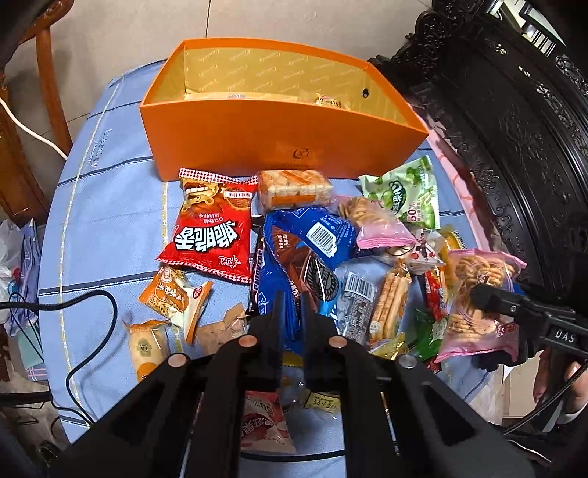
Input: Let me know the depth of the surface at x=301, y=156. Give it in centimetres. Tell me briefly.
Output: Relative to the camera, the surface at x=301, y=156 sits at a depth of 25.1 cm.
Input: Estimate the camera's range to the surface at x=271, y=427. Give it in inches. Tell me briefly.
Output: The estimated depth of the surface at x=271, y=427 from the camera is 5.6 in.
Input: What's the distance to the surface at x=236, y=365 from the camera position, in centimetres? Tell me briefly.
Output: Measured from the camera, the surface at x=236, y=365 is 6.5 cm away.
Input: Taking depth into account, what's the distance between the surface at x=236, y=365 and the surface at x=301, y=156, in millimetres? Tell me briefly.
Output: The estimated distance from the surface at x=301, y=156 to the surface at x=236, y=365 is 235 mm.
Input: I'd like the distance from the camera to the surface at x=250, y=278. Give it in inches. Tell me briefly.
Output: From the viewpoint of this photo, the surface at x=250, y=278 is 8.5 in away.
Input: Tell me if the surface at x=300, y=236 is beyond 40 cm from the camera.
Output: no
